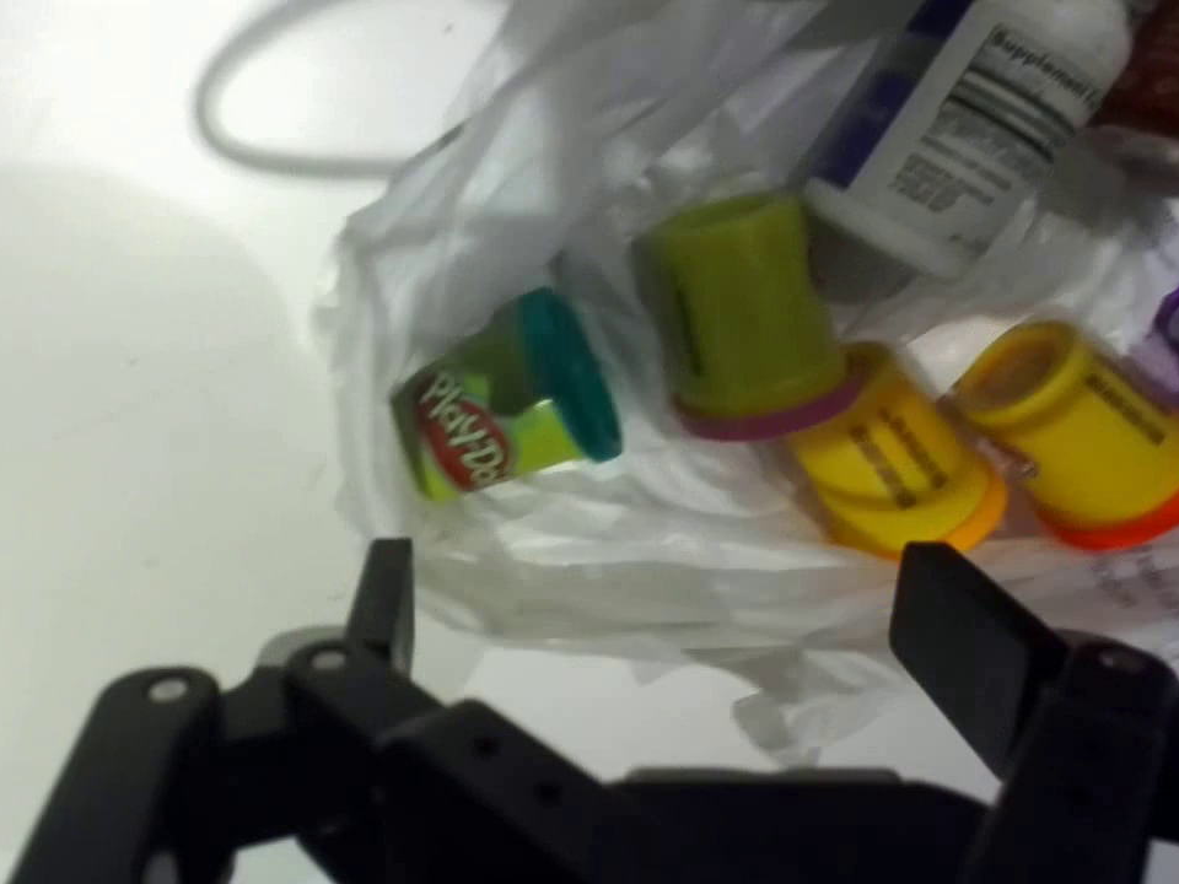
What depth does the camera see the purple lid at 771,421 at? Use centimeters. 22.7 cm
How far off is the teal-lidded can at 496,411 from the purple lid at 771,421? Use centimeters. 6.9 cm
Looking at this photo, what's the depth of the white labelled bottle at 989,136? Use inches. 8.2 in
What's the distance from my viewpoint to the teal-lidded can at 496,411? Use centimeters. 23.0 cm
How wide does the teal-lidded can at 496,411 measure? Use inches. 1.6 in
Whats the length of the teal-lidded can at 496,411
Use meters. 0.057 m
